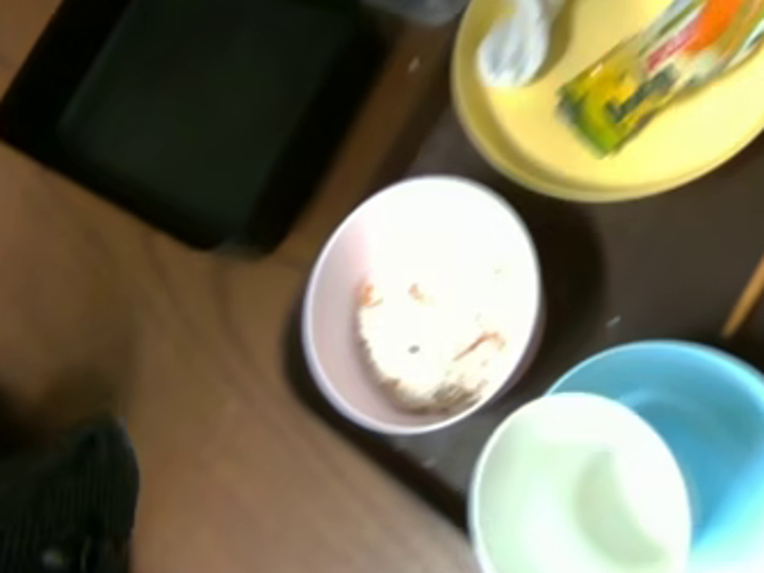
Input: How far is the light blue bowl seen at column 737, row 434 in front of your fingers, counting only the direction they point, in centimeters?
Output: 16.3
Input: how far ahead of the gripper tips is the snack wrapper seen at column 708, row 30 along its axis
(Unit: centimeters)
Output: 30.5
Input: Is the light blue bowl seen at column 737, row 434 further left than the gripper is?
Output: Nope
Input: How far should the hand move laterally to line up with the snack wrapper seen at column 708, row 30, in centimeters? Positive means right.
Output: 11.0
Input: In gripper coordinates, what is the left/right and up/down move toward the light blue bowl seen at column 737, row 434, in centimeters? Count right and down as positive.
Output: (10.2, 14.0)
